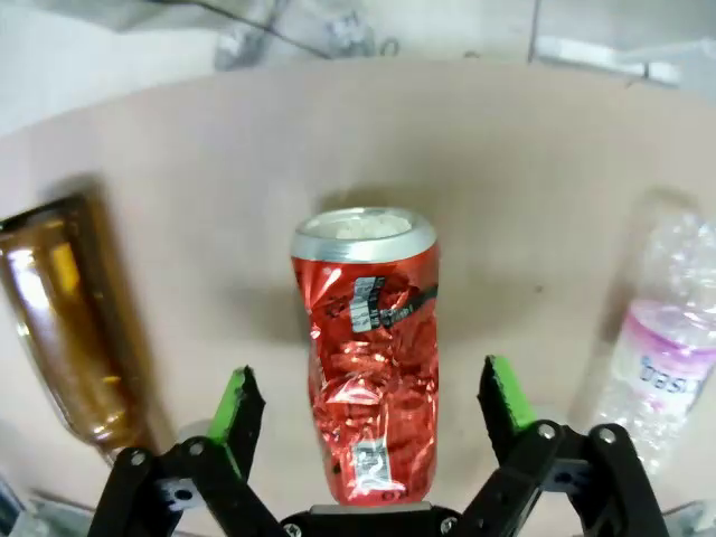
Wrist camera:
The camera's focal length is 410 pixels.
Of pixel (649,382) and pixel (463,385), the one sitting further away is pixel (463,385).
The pink label at pixel (653,348) appears at a camera distance of 13.6 centimetres.
The depth at the dented red metal drink can at pixel (366,348) is 13.0 centimetres.
The vector from the pink label at pixel (653,348) to the dented red metal drink can at pixel (366,348) has a length of 12.0 centimetres.
Seen from the camera, pixel (461,463) lies further off than pixel (187,281) by about 3.4 centimetres.
The z-distance from the camera to pixel (682,378) is 12.6 centimetres.
The camera is separated from pixel (690,384) by 12.6 centimetres.
From the look of it, pixel (67,141) is 15.2 centimetres from the camera.
